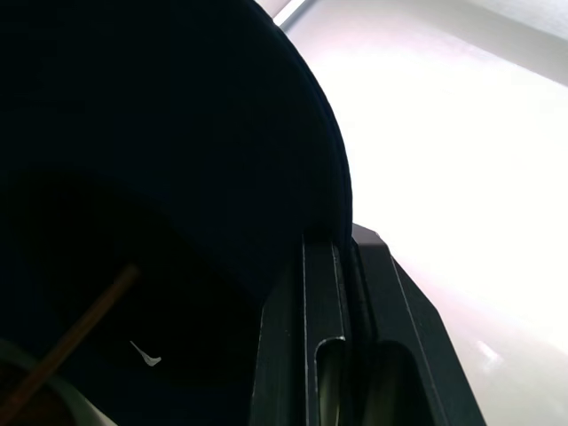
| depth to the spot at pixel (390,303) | 6.6 cm |
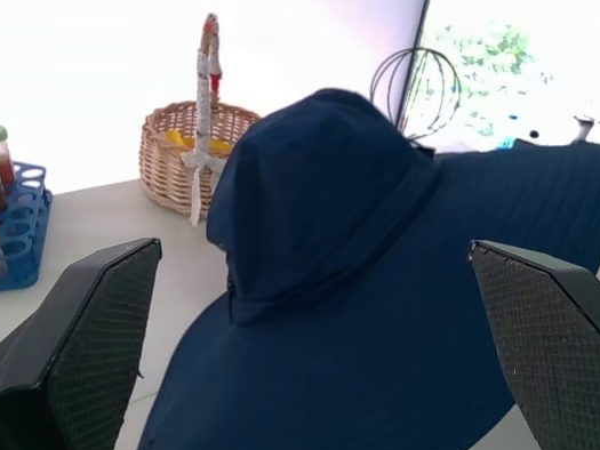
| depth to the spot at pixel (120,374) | 7.9 cm |
